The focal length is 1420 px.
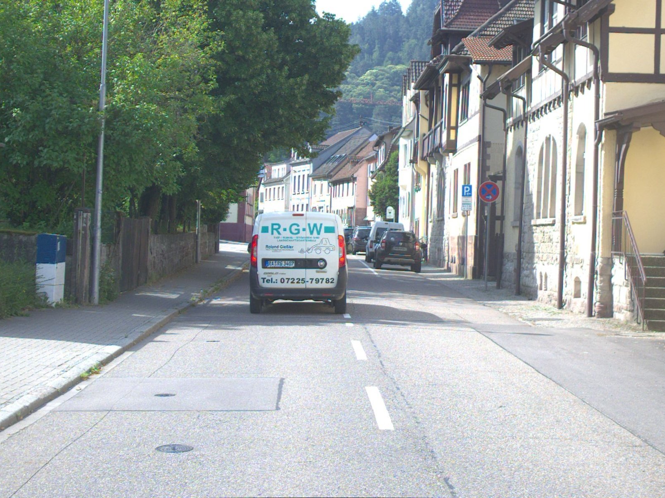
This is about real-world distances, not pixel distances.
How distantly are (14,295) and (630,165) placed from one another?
12.5 metres

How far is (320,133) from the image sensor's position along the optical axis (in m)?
39.8

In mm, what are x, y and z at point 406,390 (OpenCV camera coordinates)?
(716, 1355, 13743)

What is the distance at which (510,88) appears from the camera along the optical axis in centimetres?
3959

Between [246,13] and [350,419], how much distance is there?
90.4 feet

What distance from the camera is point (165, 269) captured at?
34968 mm

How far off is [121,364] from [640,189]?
45.4 feet

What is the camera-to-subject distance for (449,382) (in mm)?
14724

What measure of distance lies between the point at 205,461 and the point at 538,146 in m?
29.1

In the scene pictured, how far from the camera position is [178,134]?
2471 centimetres

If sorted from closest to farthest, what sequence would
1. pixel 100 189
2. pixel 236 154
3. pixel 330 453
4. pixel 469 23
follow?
pixel 330 453 → pixel 100 189 → pixel 236 154 → pixel 469 23

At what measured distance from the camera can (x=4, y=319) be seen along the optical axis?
19249mm

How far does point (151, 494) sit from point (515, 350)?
11.4m

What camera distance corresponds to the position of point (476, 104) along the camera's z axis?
2151 inches

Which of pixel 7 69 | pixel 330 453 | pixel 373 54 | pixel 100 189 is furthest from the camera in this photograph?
pixel 373 54

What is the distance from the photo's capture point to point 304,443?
33.9 feet

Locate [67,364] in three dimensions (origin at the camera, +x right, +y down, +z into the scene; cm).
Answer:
(-283, 122, 1515)

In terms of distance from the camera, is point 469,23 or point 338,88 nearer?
point 338,88

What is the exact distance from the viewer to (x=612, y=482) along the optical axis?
9.08m

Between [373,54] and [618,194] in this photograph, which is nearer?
[618,194]

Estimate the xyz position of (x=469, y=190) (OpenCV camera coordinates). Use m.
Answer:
(5.34, -2.27, 55.67)

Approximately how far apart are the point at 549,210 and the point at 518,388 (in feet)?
68.9

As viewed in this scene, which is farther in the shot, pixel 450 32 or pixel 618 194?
pixel 450 32
